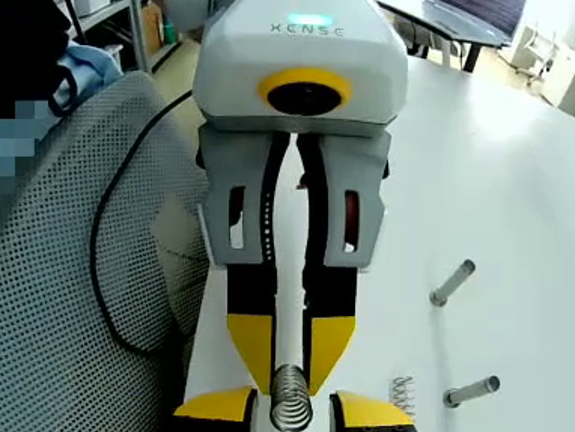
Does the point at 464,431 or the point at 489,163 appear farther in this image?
the point at 489,163

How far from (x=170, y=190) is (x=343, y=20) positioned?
24.2 centimetres

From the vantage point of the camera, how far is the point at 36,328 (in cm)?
14.4

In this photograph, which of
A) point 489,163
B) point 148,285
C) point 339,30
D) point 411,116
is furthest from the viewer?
point 411,116

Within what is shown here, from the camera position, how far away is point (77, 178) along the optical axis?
0.188 m

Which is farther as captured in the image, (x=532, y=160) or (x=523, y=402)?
(x=532, y=160)

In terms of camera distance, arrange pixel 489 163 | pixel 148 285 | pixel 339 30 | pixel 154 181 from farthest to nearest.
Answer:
pixel 489 163, pixel 154 181, pixel 148 285, pixel 339 30

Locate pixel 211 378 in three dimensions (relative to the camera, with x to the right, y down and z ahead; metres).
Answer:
(-0.055, 0.117, 0.204)

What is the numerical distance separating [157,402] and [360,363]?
0.544 ft

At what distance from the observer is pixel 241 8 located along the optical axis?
0.071m

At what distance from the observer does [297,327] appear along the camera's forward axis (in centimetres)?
23.5

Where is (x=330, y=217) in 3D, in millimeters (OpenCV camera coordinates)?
(18, 1, 132)

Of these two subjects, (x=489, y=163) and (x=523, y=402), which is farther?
(x=489, y=163)

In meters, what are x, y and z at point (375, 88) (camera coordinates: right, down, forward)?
(0.025, -0.037, 0.084)

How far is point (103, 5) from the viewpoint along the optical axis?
4.327 ft

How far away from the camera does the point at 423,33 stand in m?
1.914

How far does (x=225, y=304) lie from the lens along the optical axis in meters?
0.243

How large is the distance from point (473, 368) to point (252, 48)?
0.905ft

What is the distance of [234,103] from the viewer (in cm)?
9.9

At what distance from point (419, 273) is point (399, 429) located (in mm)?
225

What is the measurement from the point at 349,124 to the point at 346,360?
0.178 m

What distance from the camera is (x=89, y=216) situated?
19.6 centimetres

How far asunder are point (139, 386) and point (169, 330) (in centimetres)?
5.7
